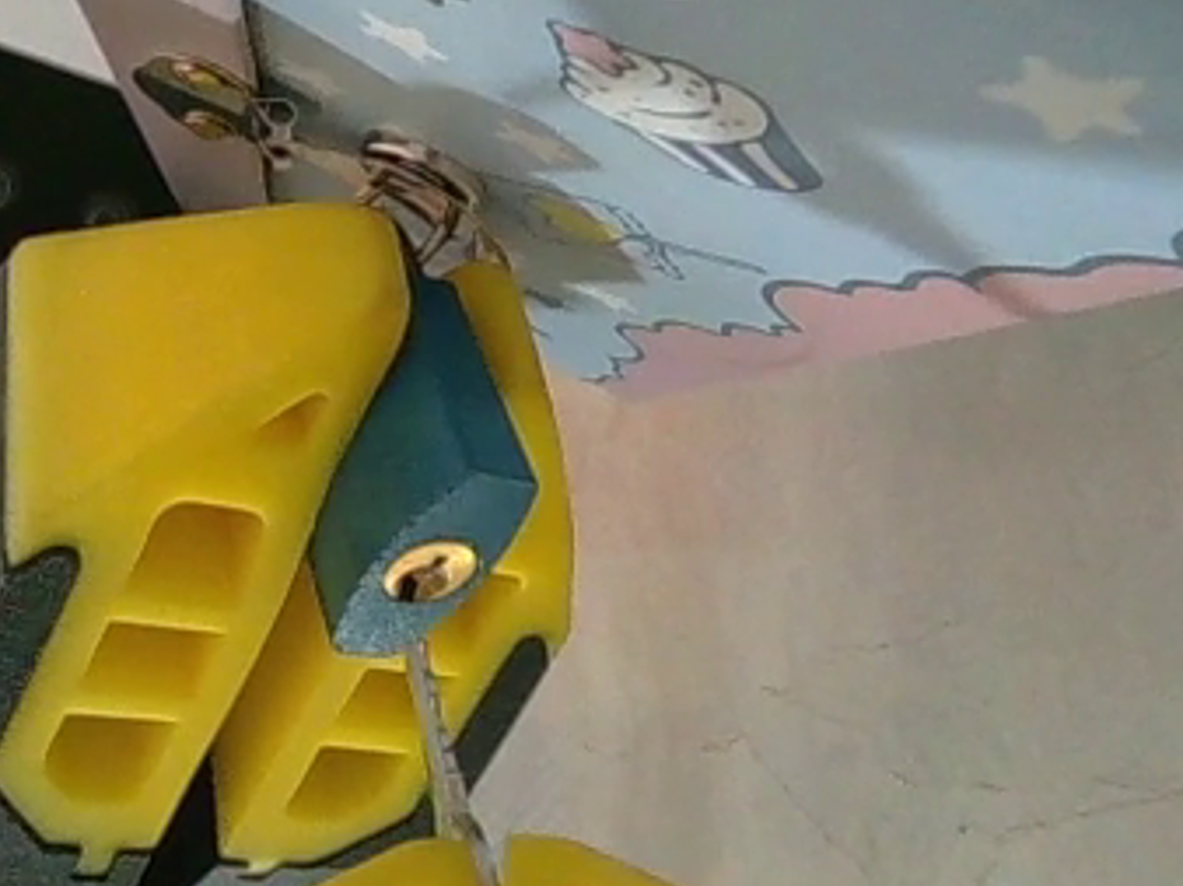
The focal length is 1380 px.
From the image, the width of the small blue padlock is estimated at 16 millimeters.
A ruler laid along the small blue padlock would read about 28 millimeters.
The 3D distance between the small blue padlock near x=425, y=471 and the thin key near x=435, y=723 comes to 29 millimeters.
